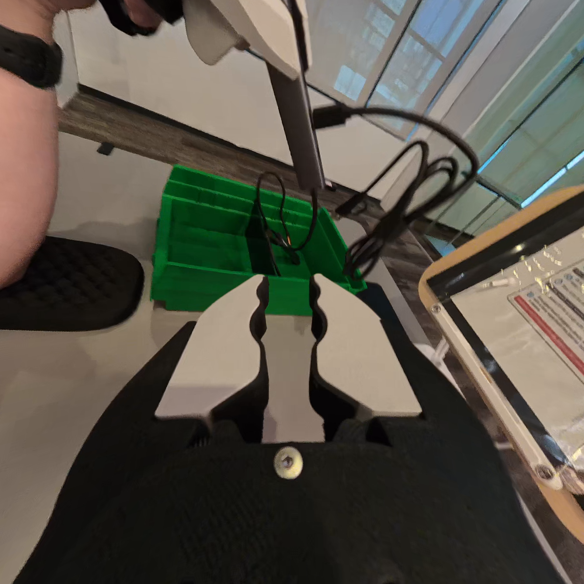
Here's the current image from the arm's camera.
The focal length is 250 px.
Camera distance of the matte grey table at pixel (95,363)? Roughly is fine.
Estimated at 26 cm.
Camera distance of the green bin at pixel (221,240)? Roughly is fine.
Estimated at 46 cm.
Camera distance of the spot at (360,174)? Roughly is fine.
Estimated at 310 cm.
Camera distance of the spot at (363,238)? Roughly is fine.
Estimated at 22 cm.
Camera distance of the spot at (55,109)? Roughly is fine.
Estimated at 20 cm.
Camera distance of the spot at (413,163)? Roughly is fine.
Estimated at 306 cm.
